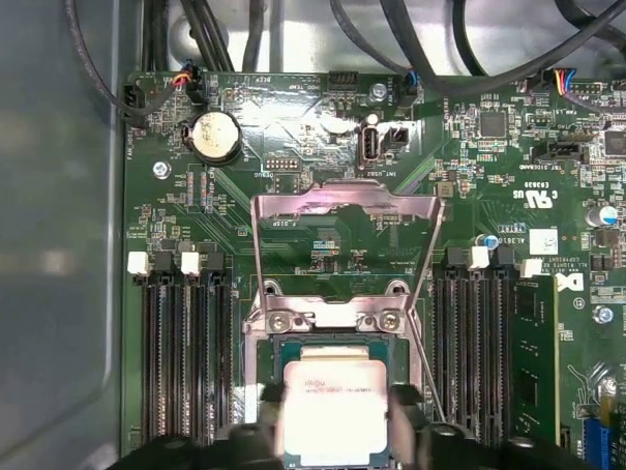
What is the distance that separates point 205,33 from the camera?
196 mm

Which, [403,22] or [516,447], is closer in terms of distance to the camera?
[516,447]

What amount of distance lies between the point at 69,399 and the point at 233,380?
6.2 centimetres

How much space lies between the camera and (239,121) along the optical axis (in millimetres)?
184

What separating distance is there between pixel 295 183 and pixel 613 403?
0.539 feet

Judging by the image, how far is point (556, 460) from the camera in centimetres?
9.3

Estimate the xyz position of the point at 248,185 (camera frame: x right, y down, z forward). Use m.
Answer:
(-0.028, -0.022, 0.182)

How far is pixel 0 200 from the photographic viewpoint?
111mm

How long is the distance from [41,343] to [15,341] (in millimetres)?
13

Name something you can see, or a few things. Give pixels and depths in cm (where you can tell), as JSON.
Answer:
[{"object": "cpu", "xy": [335, 405], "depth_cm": 17.0}, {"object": "metal load plate", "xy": [348, 197]}, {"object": "green motherboard", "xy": [298, 145], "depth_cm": 18.4}]

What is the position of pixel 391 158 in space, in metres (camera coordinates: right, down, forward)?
(0.035, -0.034, 0.184)

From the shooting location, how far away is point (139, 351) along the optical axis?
0.574 feet

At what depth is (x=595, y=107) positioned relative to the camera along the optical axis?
0.570ft

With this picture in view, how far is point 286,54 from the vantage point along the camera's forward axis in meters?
0.201

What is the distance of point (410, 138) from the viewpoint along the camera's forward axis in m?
0.186

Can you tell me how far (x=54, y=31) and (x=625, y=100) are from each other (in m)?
0.239

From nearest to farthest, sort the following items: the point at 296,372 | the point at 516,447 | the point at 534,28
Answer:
the point at 516,447 < the point at 296,372 < the point at 534,28

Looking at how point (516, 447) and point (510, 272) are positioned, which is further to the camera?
point (510, 272)
